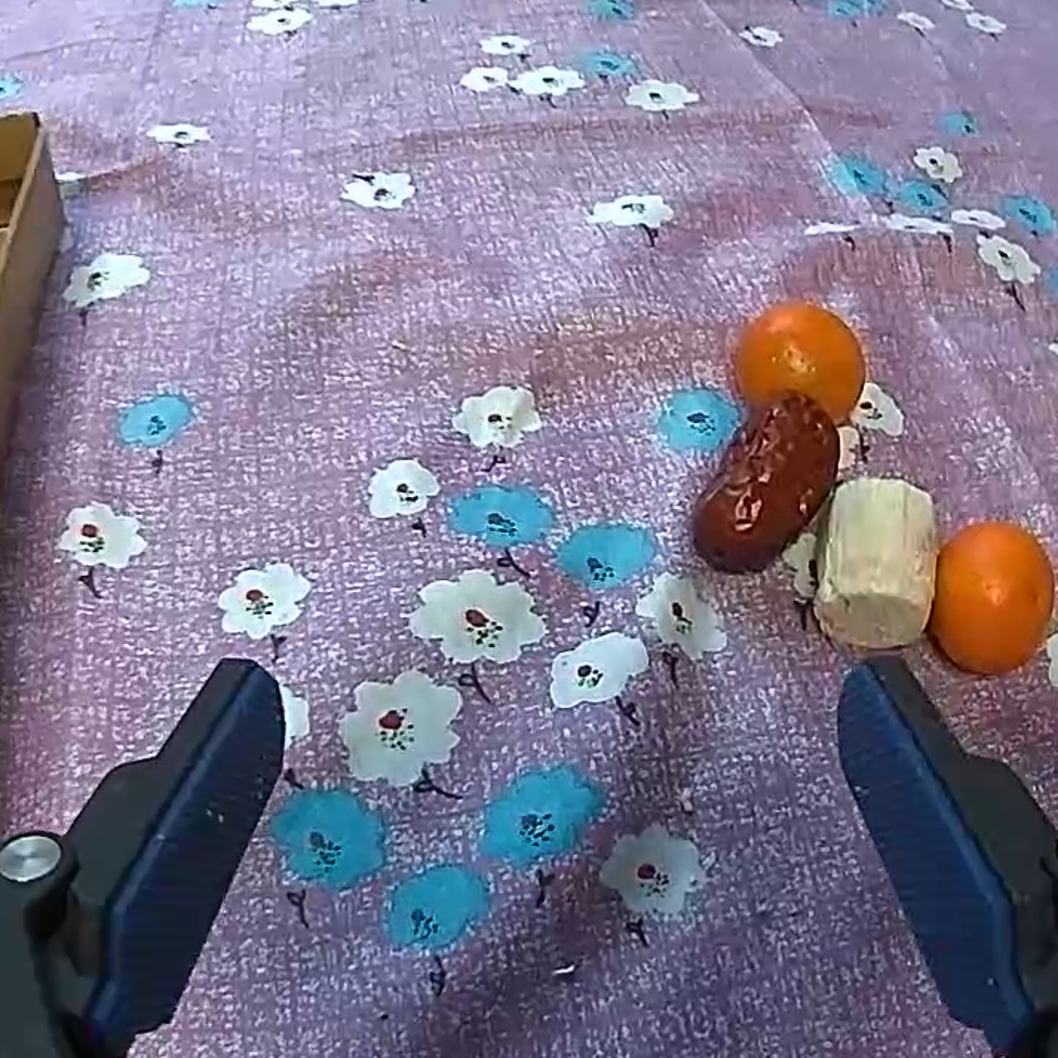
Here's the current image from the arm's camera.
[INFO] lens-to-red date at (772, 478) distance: 7.7 in
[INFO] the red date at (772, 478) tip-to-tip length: 1.8 in
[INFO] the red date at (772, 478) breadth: 1.0 in
